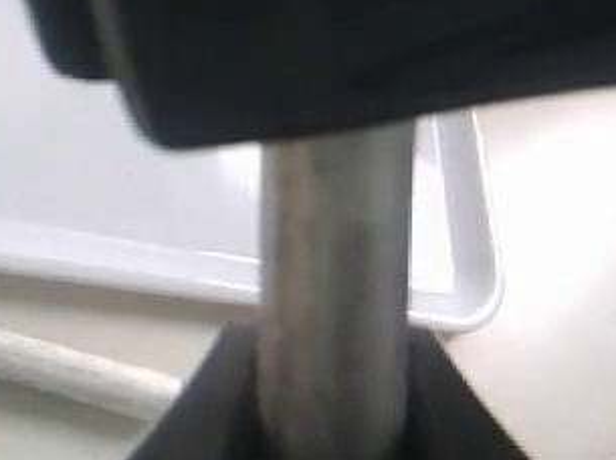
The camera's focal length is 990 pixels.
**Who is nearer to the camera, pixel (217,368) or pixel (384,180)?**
pixel (384,180)

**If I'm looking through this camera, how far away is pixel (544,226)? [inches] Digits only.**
17.9

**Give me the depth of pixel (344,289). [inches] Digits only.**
3.3

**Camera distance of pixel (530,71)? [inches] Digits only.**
2.6

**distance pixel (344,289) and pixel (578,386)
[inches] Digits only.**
14.5

